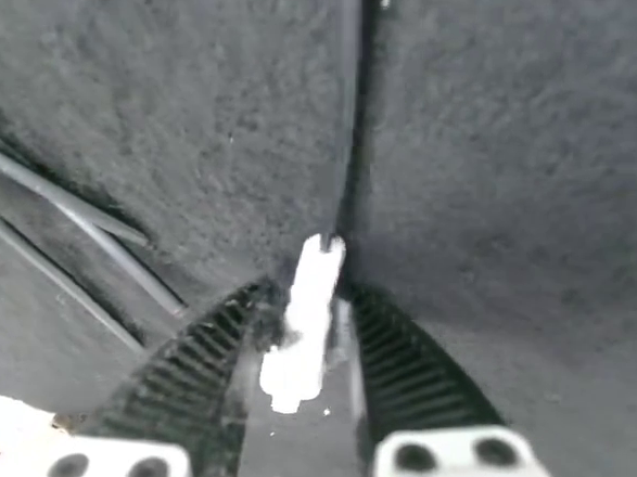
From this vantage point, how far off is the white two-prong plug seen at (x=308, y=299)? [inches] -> 4.4 in
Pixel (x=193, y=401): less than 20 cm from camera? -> yes
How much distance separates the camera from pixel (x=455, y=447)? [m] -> 0.078 m
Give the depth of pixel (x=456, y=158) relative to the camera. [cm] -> 8.6 cm
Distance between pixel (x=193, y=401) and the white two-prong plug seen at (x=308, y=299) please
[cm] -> 3.4 cm
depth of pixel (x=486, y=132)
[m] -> 0.081 m
